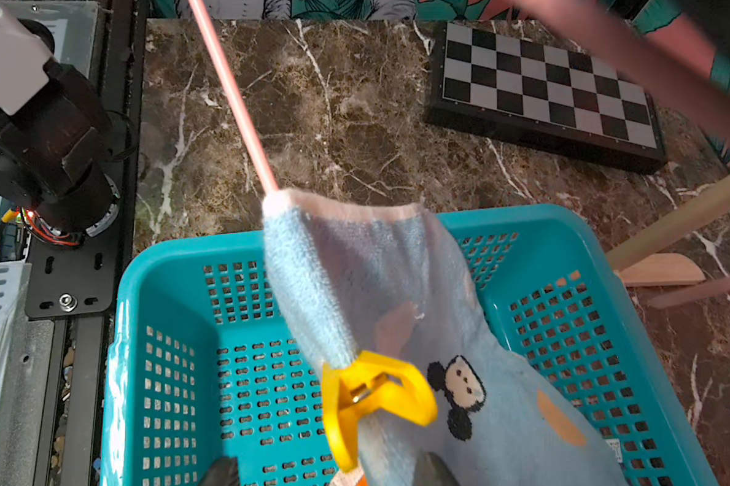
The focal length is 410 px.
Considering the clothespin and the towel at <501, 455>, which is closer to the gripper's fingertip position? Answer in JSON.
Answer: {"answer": "clothespin"}
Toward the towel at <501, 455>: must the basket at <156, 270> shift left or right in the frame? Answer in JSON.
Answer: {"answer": "right"}
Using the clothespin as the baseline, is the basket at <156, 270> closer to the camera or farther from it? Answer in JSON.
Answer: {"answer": "farther"}
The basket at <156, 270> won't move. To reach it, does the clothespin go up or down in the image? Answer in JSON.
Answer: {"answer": "up"}
